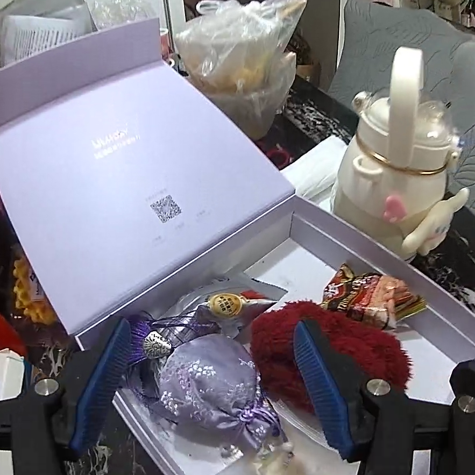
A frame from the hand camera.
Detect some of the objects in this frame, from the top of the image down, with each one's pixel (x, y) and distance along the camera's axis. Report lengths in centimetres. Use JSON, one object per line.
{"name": "white cartoon water bottle", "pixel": [391, 185], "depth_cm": 21.3}
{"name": "snack packet", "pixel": [377, 300], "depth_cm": 20.9}
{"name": "snack packet", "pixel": [226, 306], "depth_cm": 22.1}
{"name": "dark red plush item", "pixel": [378, 353], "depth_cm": 16.5}
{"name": "purple sachet pouch", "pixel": [211, 382], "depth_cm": 17.7}

